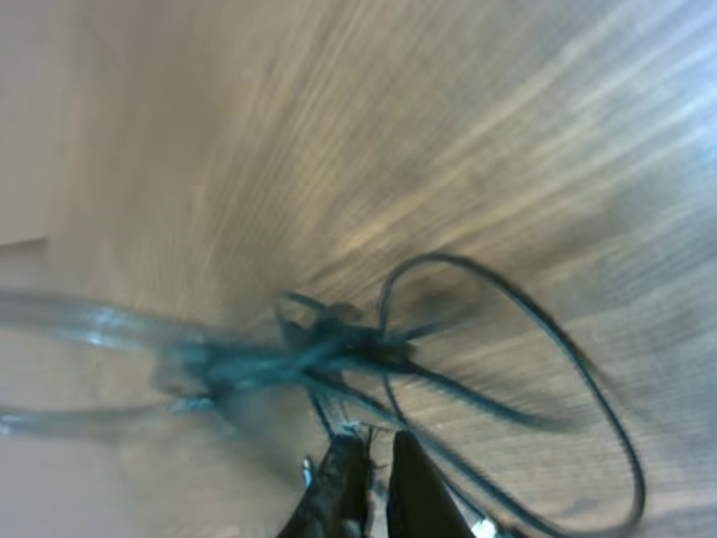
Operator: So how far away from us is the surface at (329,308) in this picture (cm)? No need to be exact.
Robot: 33
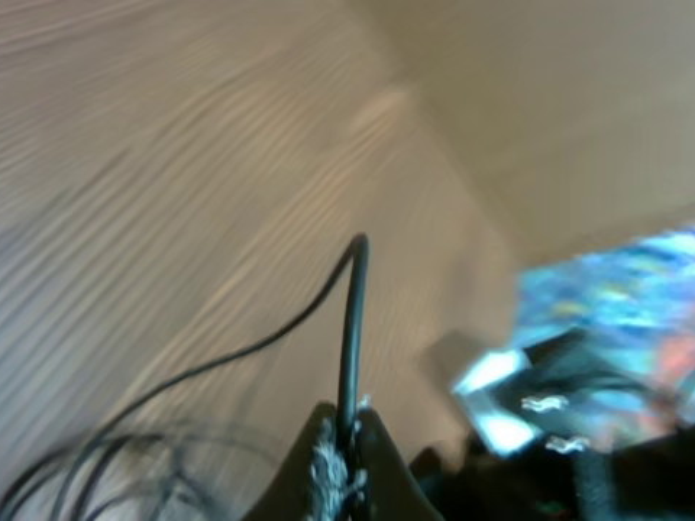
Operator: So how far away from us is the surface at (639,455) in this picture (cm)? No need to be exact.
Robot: 20
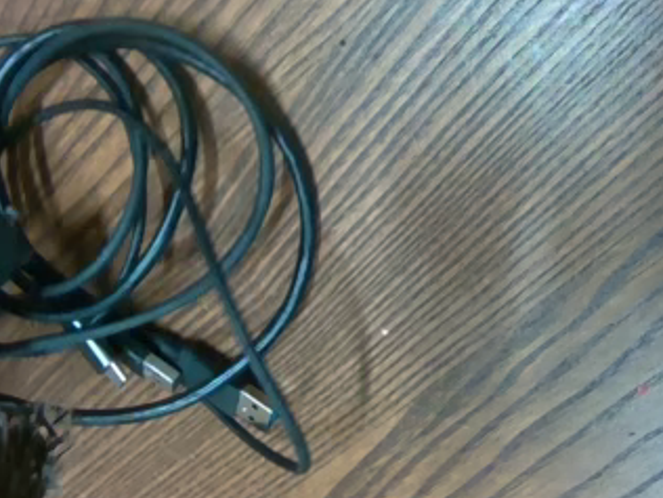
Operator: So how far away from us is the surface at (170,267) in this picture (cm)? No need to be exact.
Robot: 24
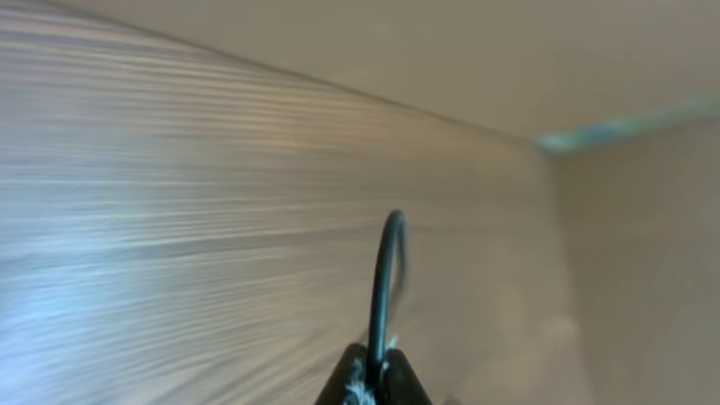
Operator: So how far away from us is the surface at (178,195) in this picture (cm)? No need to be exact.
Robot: 33
